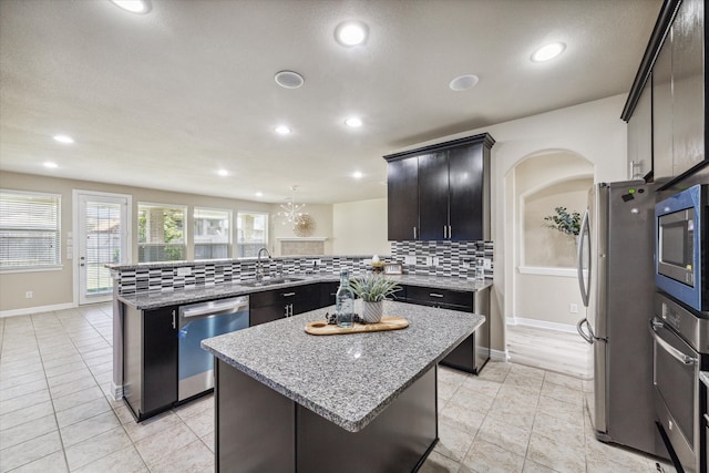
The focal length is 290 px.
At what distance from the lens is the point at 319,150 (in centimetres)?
409

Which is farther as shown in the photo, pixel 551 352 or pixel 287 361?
pixel 551 352

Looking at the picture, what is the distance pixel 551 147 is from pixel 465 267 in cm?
150

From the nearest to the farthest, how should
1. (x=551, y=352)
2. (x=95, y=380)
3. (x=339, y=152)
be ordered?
(x=95, y=380), (x=551, y=352), (x=339, y=152)

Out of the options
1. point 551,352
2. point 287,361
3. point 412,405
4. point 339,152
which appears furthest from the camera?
point 339,152

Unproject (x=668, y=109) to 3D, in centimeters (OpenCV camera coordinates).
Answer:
(160, -65, 149)

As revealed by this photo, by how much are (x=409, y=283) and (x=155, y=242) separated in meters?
6.46

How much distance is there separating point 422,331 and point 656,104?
1.88 m

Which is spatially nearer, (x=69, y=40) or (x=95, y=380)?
(x=69, y=40)

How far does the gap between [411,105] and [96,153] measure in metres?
4.37

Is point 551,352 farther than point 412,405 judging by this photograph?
Yes

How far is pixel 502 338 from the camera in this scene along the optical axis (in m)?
3.19

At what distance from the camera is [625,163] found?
2492mm

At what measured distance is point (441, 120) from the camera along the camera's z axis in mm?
3055

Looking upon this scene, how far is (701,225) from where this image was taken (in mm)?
1119

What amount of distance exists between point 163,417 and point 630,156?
165 inches

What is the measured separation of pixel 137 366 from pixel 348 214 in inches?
299

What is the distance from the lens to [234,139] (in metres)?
3.60

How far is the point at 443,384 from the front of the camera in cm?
271

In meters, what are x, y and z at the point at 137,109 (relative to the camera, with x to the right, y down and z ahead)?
(-2.04, -1.20, 2.76)

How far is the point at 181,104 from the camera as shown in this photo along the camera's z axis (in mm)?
2672

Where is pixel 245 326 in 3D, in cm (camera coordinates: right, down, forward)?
(-104, 85, 279)

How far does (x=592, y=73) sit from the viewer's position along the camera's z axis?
2184 mm
